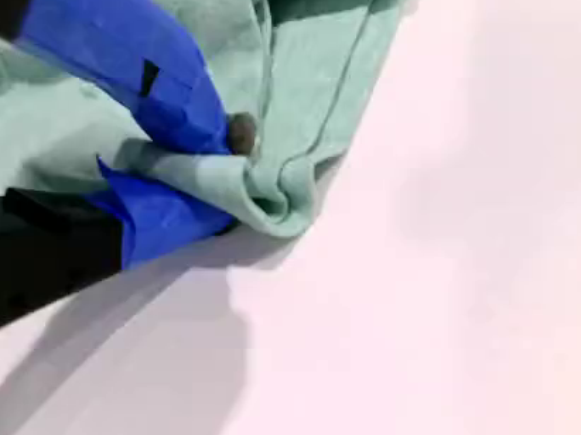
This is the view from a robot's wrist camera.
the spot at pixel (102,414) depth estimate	6 inches
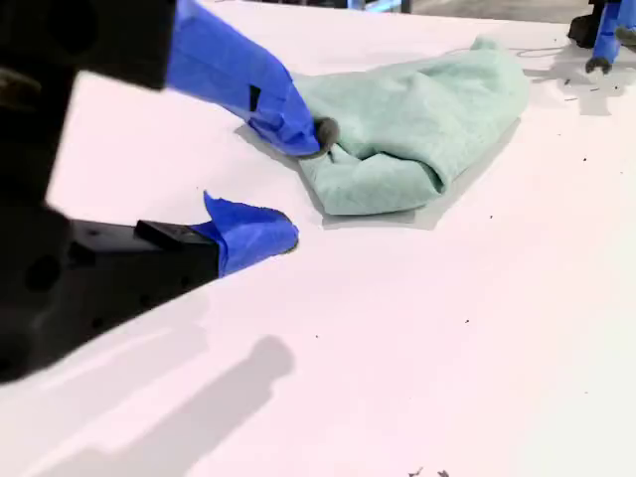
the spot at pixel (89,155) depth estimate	11 inches
